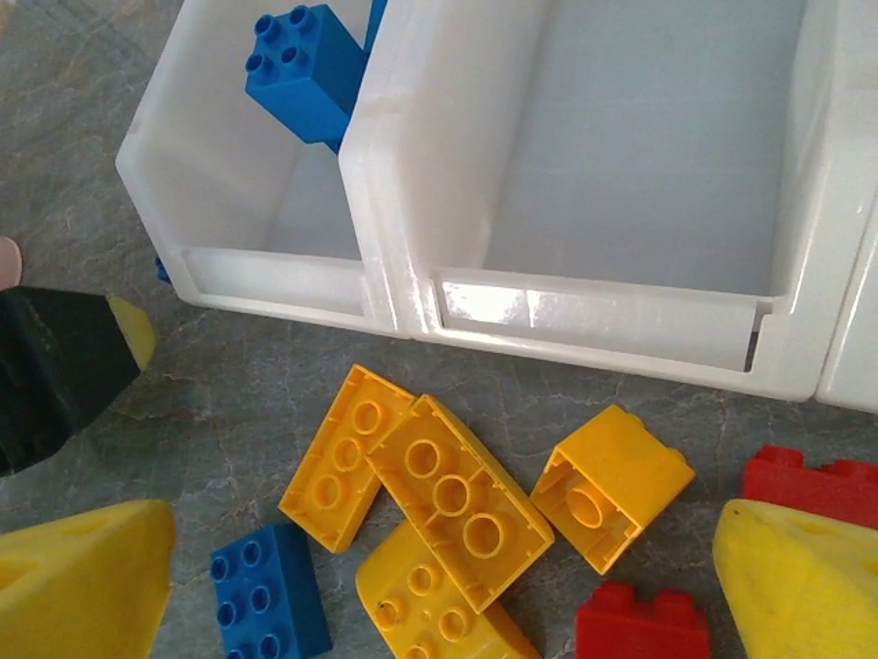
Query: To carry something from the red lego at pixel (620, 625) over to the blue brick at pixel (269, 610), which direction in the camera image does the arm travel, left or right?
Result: Left
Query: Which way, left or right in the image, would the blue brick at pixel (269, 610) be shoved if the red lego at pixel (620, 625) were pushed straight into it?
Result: Left
